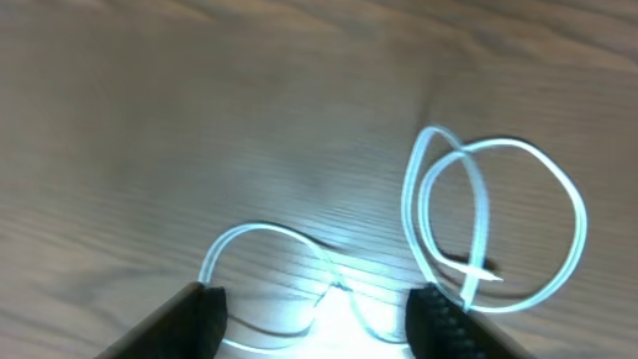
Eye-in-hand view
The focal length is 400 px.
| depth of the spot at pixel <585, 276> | 0.259 metres |
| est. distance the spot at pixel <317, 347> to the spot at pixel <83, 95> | 0.248 metres |
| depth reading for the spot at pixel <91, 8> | 0.267 metres |
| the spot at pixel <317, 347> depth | 0.296 metres |
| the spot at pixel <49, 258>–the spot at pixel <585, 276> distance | 0.387 metres |
